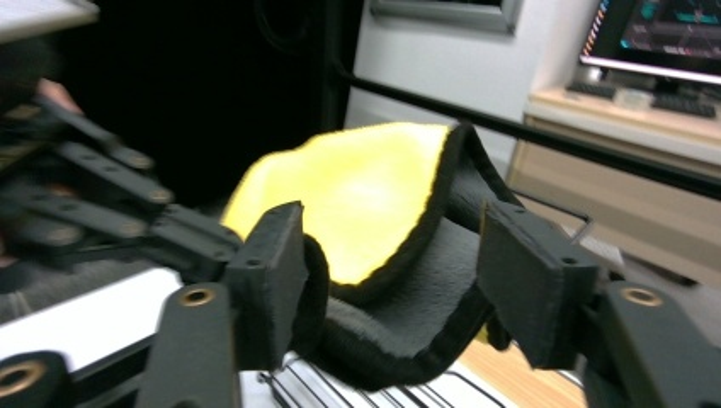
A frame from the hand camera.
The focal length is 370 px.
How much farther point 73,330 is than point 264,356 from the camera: 354 millimetres.
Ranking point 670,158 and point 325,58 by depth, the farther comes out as point 325,58.
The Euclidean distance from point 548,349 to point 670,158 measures 1280 millimetres.
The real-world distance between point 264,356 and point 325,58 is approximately 1494 millimetres.
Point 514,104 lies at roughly 1296 millimetres from the camera.
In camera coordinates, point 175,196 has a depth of 1540 millimetres.
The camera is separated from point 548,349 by 73 millimetres.
